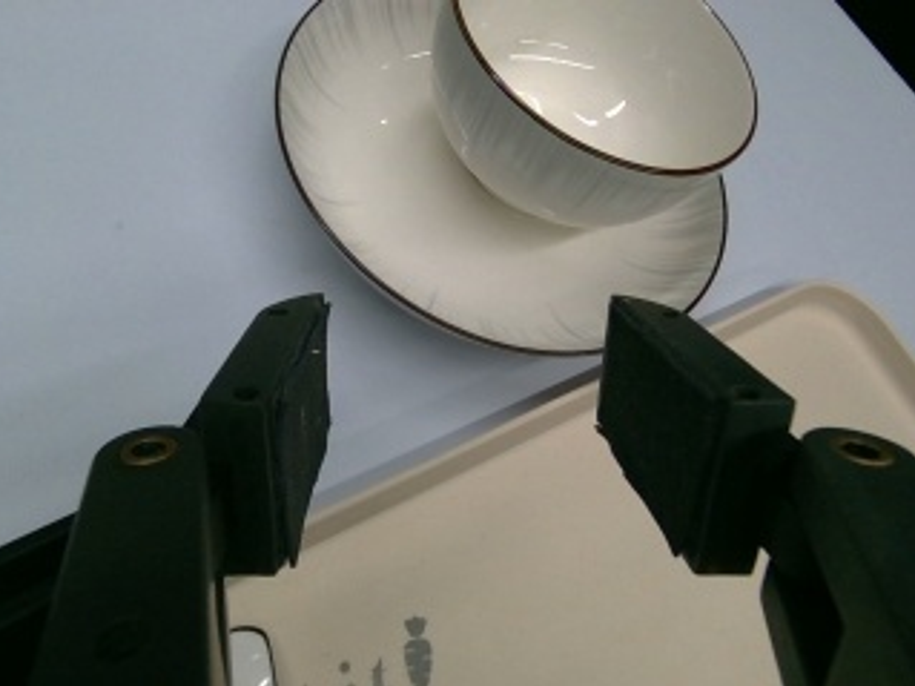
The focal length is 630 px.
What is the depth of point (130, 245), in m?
0.205
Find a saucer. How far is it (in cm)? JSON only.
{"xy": [511, 279], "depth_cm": 23.7}
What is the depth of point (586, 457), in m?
0.218
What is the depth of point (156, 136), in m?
0.227
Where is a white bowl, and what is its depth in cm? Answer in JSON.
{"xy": [595, 99], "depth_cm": 24.6}
